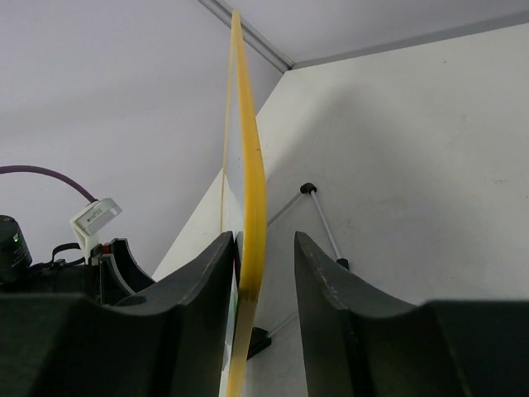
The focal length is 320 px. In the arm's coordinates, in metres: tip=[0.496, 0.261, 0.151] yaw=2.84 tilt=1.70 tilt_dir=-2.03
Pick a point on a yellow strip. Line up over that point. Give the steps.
Yellow strip: pixel (254, 241)
Spot straight below the gripper: (421, 336)
Error right in the image ≈ 0.021 m, ignoring height (the point only appears left of the landing spot because of the viewpoint)
Error up in the image ≈ -0.030 m, ignoring height (the point only appears above the landing spot because of the viewpoint)
Image right, in the arm's axes = (cos(yaw), sin(yaw)) = (cos(2.84), sin(2.84)) = (-0.955, 0.297)
Image up, in the arm's axes = (-sin(yaw), cos(yaw)) = (-0.297, -0.955)
Move = error right · image right + error up · image up = 0.021 · (-0.955, 0.297) + (-0.030) · (-0.297, -0.955) = (-0.011, 0.035) m
Target = tip + move = (0.496, 0.261) + (-0.011, 0.035) = (0.485, 0.296) m
Length of the move = √((-0.011)² + 0.035²) = 0.037 m
Lined up before moving (within 0.02 m)? 0.037 ≥ 0.02, so no
